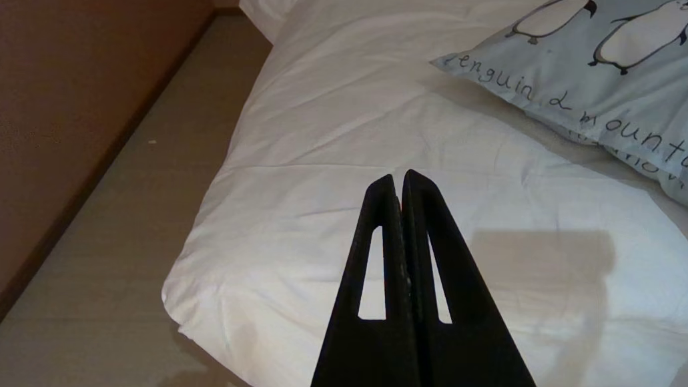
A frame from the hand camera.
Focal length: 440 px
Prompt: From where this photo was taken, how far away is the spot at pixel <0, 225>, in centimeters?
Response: Close to 110.3cm.

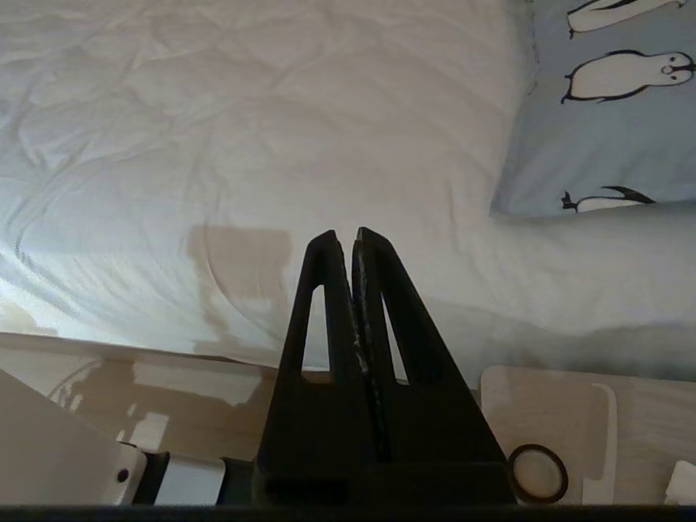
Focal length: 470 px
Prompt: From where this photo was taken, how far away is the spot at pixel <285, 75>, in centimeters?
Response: Close to 77.4cm.

